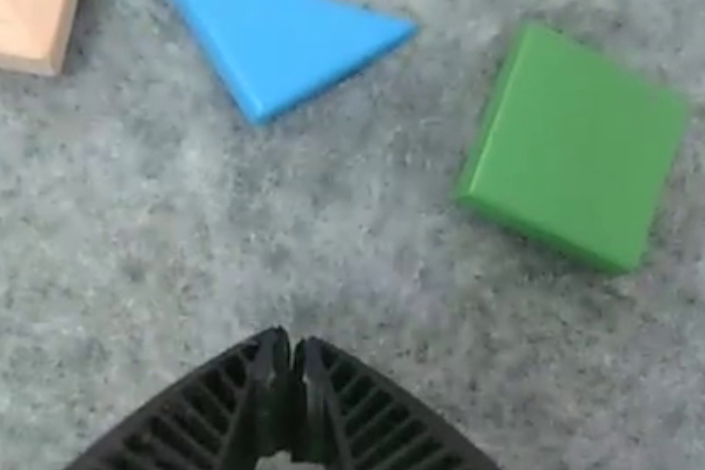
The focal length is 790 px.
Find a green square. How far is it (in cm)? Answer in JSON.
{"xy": [572, 148], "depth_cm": 14.4}
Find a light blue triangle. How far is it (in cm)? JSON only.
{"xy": [274, 42], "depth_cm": 13.7}
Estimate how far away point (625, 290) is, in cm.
15.4
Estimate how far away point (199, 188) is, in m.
0.140
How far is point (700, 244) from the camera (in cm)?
15.9
